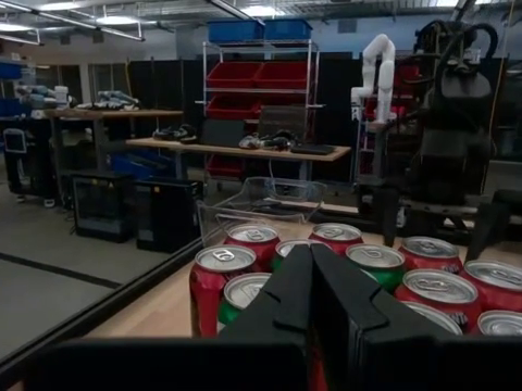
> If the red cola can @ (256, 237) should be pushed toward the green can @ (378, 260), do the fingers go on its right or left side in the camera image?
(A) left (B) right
A
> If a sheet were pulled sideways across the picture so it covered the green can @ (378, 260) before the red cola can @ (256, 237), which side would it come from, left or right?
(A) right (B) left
A
